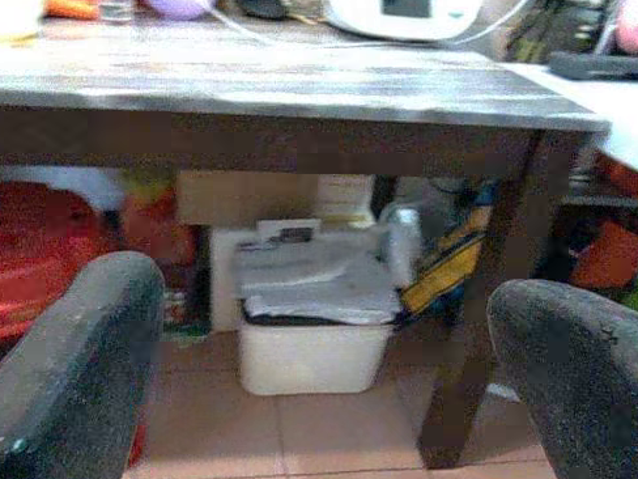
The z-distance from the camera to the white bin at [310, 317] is 101.9 centimeters.
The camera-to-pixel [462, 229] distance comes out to 110.7 centimeters.
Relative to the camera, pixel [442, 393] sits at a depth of 94.1 centimeters.
